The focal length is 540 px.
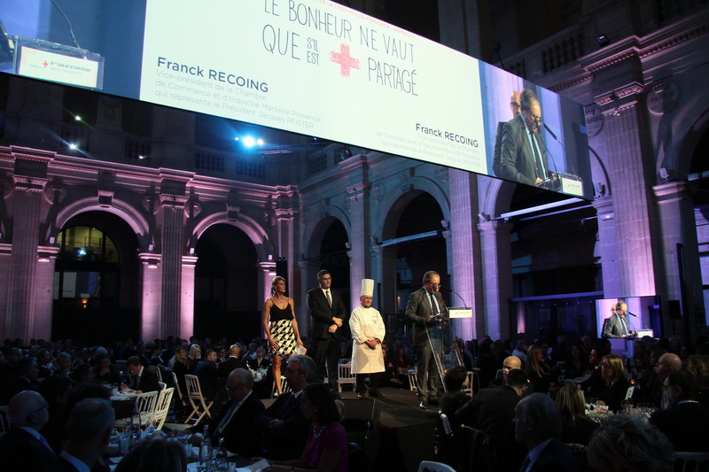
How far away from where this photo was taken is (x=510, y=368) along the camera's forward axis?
4.87 metres

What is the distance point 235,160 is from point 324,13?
1369 centimetres

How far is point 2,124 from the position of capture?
1484cm

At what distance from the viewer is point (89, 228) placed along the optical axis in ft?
58.9

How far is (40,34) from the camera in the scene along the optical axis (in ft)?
13.6

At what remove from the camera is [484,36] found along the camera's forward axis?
490 inches

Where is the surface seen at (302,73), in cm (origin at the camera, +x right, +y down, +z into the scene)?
(-51, -159, 530)

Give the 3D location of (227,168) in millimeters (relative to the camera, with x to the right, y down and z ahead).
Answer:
(-4368, -2313, 18531)

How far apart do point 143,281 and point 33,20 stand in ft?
43.7

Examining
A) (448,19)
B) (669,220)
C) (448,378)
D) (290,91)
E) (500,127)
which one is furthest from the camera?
(448,19)

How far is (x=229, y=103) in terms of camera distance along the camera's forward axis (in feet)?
15.7

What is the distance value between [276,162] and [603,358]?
15.7m

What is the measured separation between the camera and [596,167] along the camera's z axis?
405 inches

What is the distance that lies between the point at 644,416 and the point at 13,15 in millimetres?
5555

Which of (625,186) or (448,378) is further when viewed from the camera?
(625,186)

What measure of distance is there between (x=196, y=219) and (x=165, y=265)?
74.4 inches

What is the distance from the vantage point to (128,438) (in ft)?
12.1

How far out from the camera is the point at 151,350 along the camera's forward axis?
12.3 metres

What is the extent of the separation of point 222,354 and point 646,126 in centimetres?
900

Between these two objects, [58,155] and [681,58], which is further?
[58,155]

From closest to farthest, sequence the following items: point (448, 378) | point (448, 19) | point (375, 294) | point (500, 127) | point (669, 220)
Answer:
point (448, 378) < point (500, 127) < point (669, 220) < point (448, 19) < point (375, 294)

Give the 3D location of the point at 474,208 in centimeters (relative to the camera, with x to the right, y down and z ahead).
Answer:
(272, -62, 1220)
